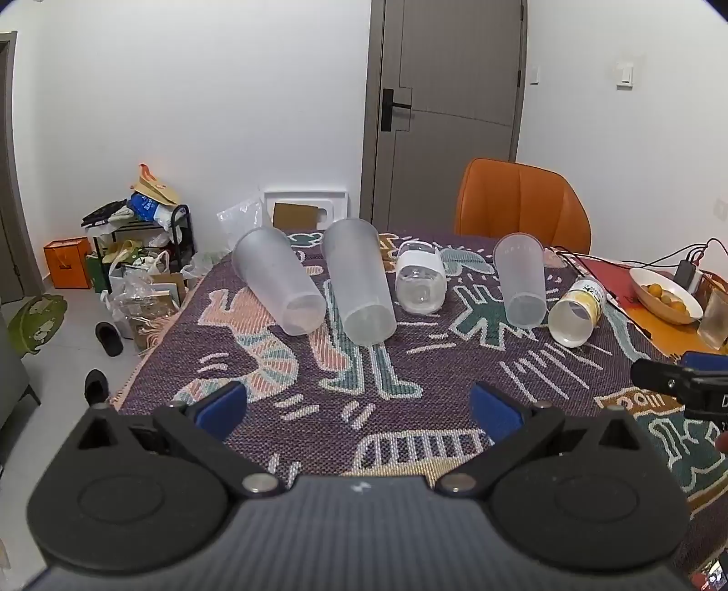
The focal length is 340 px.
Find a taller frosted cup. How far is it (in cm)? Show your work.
Location: (360, 282)
Edges: (332, 287), (386, 276)
Size in the image = √((386 − 332)² + (287 − 276)²) = 55 px
True size ≈ 6.3 cm
Distance = focal length × true size ÷ size in the image = 340 × 6.3 ÷ 55 = 38.9 cm
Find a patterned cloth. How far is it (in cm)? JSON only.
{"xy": [364, 373], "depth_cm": 32.5}
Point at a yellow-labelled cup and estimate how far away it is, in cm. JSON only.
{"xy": [576, 314], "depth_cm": 34.8}
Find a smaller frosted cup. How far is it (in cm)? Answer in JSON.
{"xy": [521, 287], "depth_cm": 39.1}
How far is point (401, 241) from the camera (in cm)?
62.9
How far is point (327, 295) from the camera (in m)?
0.442
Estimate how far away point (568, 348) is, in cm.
36.7
